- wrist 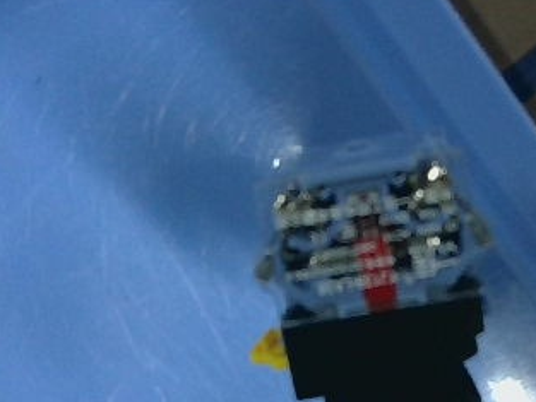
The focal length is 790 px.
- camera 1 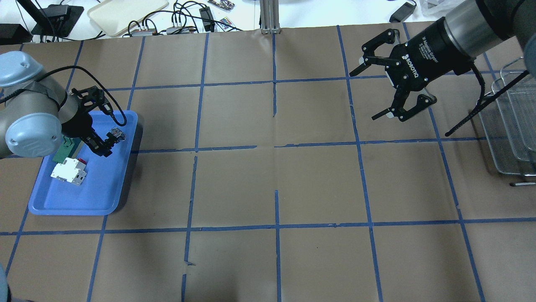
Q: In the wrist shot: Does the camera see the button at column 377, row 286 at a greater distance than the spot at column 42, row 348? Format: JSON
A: {"result": false}
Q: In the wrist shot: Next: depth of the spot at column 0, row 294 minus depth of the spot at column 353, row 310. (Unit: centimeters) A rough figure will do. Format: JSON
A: {"result_cm": 11}
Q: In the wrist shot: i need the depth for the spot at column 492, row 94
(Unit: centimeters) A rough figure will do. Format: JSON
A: {"result_cm": 17}
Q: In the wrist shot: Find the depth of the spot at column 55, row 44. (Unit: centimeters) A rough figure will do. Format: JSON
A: {"result_cm": 21}
